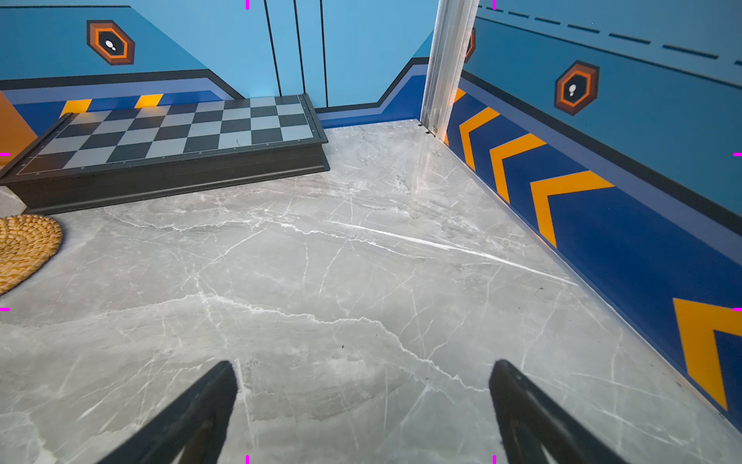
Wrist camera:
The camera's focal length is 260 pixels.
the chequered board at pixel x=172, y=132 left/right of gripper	left
